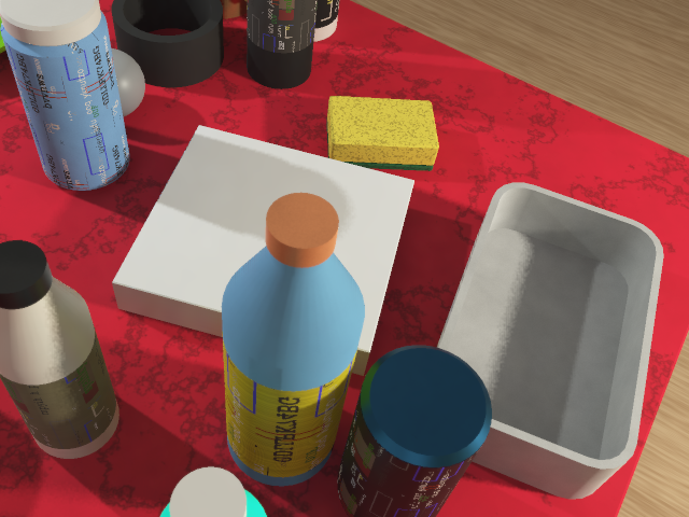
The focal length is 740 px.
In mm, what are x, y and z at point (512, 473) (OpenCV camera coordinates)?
(107, 136, 465)

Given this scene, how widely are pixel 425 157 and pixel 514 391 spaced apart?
0.21m

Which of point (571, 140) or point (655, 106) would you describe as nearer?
point (571, 140)

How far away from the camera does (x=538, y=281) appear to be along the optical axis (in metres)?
0.56

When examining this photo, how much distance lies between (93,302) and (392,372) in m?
0.25

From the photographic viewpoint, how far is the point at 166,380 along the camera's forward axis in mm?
484

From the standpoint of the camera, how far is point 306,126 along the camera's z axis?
0.64 meters

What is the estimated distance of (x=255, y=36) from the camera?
0.63m

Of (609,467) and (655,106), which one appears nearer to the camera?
(609,467)

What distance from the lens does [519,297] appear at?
1.815 ft

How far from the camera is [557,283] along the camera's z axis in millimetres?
565

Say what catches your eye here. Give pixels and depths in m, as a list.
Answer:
- jar (68, 88): 0.488 m
- bin (558, 335): 0.536 m
- can (412, 433): 0.349 m

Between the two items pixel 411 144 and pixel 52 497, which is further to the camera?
pixel 411 144

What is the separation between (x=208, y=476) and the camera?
0.30 m

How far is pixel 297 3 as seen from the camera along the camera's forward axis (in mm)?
602

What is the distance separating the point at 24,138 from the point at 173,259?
0.654ft

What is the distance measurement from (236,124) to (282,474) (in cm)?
32.1

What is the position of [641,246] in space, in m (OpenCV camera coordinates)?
(0.222, -0.009, 0.550)
